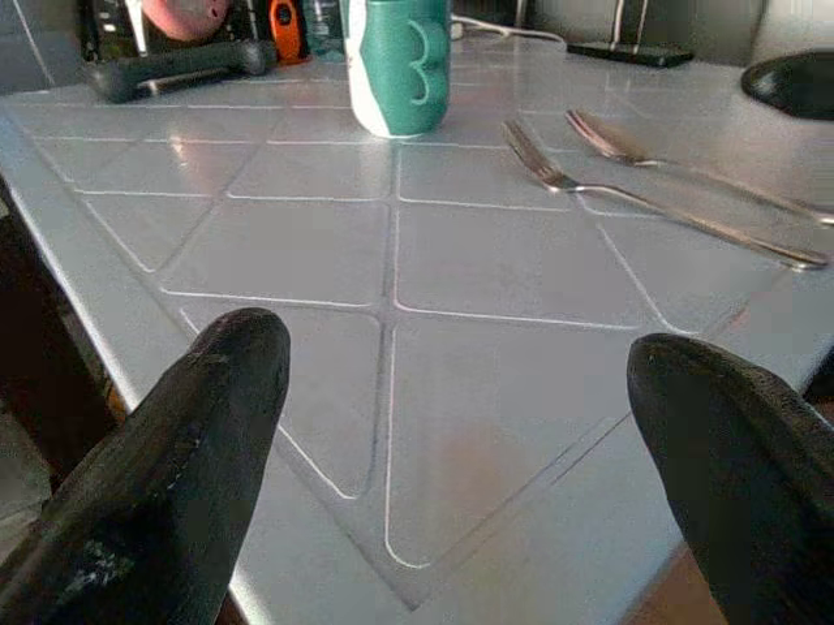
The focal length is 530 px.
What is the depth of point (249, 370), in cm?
8.1
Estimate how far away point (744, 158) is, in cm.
35.7
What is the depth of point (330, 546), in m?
0.132
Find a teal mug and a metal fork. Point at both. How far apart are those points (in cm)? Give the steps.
Teal mug: at (395, 38), depth ≈ 34.1 cm
Metal fork: at (554, 179), depth ≈ 31.7 cm
Difference in the image plane ≈ 13.7 cm
Depth difference = 34.1 − 31.7 = 2.4 cm
Total distance = √(difference in the image plane² + depth difference²) = √(13.7² + 2.4²) = 13.9 cm
